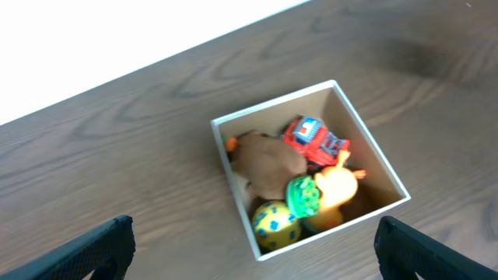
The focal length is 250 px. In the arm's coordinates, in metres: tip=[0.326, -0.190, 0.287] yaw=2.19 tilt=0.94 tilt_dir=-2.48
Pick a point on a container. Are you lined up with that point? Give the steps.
Container: at (320, 101)
Where the gripper would land, going straight down: (257, 257)
Offset right in the picture ≈ 0.099 m
Offset up in the picture ≈ 0.225 m
Picture right, in the arm's axes = (cos(yaw), sin(yaw)) = (cos(2.19), sin(2.19)) = (-0.580, 0.814)
Picture up, in the arm's axes = (-sin(yaw), cos(yaw)) = (-0.814, -0.580)
Move = offset right × picture right + offset up × picture up = 0.099 × (-0.580, 0.814) + 0.225 × (-0.814, -0.580) = (-0.241, -0.050) m
New position = tip + move = (0.326, -0.190) + (-0.241, -0.050) = (0.085, -0.240) m
Length of the move = √((-0.241)² + (-0.050)²) = 0.246 m
Lined up (within 0.02 m)? 0.246 ≥ 0.02, so no
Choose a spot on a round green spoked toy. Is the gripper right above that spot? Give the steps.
Round green spoked toy: at (303, 193)
Where the gripper would land, going straight down: (257, 257)
Offset right in the picture ≈ 0.057 m
Offset up in the picture ≈ 0.073 m
Picture right, in the arm's axes = (cos(yaw), sin(yaw)) = (cos(2.19), sin(2.19)) = (-0.580, 0.814)
Picture up, in the arm's axes = (-sin(yaw), cos(yaw)) = (-0.814, -0.580)
Move = offset right × picture right + offset up × picture up = 0.057 × (-0.580, 0.814) + 0.073 × (-0.814, -0.580) = (-0.092, 0.004) m
New position = tip + move = (0.326, -0.190) + (-0.092, 0.004) = (0.234, -0.186) m
Length of the move = √((-0.092)² + 0.004²) = 0.092 m
Lined up (within 0.02 m)? 0.092 ≥ 0.02, so no
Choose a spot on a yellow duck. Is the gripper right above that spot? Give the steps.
Yellow duck: at (336, 181)
Where the gripper would land, going straight down: (257, 257)
Offset right in the picture ≈ 0.104 m
Offset up in the picture ≈ 0.094 m
Picture right, in the arm's axes = (cos(yaw), sin(yaw)) = (cos(2.19), sin(2.19)) = (-0.580, 0.814)
Picture up, in the arm's axes = (-sin(yaw), cos(yaw)) = (-0.814, -0.580)
Move = offset right × picture right + offset up × picture up = 0.104 × (-0.580, 0.814) + 0.094 × (-0.814, -0.580) = (-0.137, 0.030) m
New position = tip + move = (0.326, -0.190) + (-0.137, 0.030) = (0.189, -0.160) m
Length of the move = √((-0.137)² + 0.030²) = 0.140 m
Lined up (within 0.02 m)? 0.140 ≥ 0.02, so no
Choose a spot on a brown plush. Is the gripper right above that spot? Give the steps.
Brown plush: at (268, 162)
Where the gripper would land, going straight down: (257, 257)
Offset right in the picture ≈ 0.015 m
Offset up in the picture ≈ 0.114 m
Picture right, in the arm's axes = (cos(yaw), sin(yaw)) = (cos(2.19), sin(2.19)) = (-0.580, 0.814)
Picture up, in the arm's axes = (-sin(yaw), cos(yaw)) = (-0.814, -0.580)
Move = offset right × picture right + offset up × picture up = 0.015 × (-0.580, 0.814) + 0.114 × (-0.814, -0.580) = (-0.101, -0.054) m
New position = tip + move = (0.326, -0.190) + (-0.101, -0.054) = (0.225, -0.244) m
Length of the move = √((-0.101)² + (-0.054)²) = 0.115 m
Lined up (within 0.02 m)? 0.115 ≥ 0.02, so no
